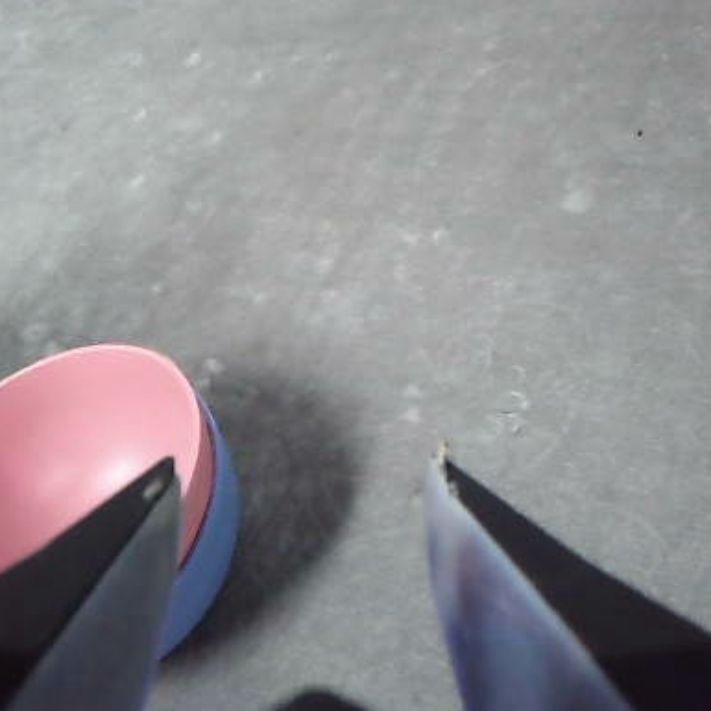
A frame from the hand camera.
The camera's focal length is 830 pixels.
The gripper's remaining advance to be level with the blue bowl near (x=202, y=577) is 6 inches.
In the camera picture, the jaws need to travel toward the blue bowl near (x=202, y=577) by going down.
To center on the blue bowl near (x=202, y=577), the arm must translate left.
